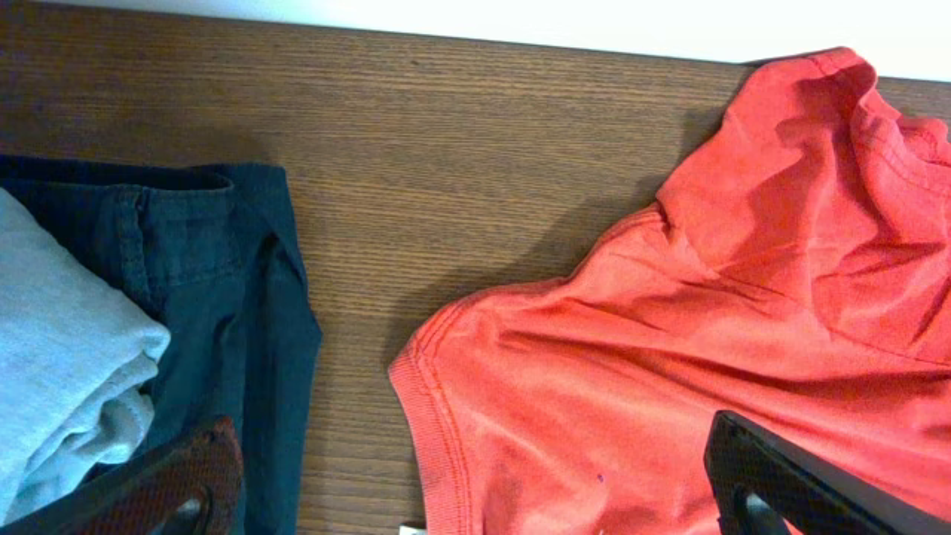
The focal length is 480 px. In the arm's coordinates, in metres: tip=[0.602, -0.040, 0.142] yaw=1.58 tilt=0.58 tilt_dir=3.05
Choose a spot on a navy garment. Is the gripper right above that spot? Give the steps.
Navy garment: at (183, 232)
Where the gripper would land: (454, 372)
Gap right in the image ≈ -0.108 m
Gap up in the image ≈ 0.057 m
Image right, in the arm's axes = (cos(yaw), sin(yaw)) = (cos(1.58), sin(1.58)) = (-0.009, 1.000)
Image up, in the arm's axes = (-sin(yaw), cos(yaw)) = (-1.000, -0.009)
Move = gap right × image right + gap up × image up = -0.108 × (-0.009, 1.000) + 0.057 × (-1.000, -0.009) = (-0.056, -0.109) m
Goal = tip + move = (0.602, -0.040) + (-0.056, -0.109) = (0.546, -0.149) m
Length of the move = √((-0.056)² + (-0.109)²) = 0.123 m
Lined up (within 0.02 m)? 0.123 ≥ 0.02, so no
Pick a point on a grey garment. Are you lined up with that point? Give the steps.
Grey garment: at (83, 344)
Where the gripper would land: (454, 372)
Gap right in the image ≈ -0.123 m
Gap up in the image ≈ 0.014 m
Image right, in the arm's axes = (cos(yaw), sin(yaw)) = (cos(1.58), sin(1.58)) = (-0.009, 1.000)
Image up, in the arm's axes = (-sin(yaw), cos(yaw)) = (-1.000, -0.009)
Move = gap right × image right + gap up × image up = -0.123 × (-0.009, 1.000) + 0.014 × (-1.000, -0.009) = (-0.013, -0.123) m
Goal = tip + move = (0.602, -0.040) + (-0.013, -0.123) = (0.589, -0.163) m
Length of the move = √((-0.013)² + (-0.123)²) = 0.124 m
Lined up (within 0.02 m)? 0.124 ≥ 0.02, so no
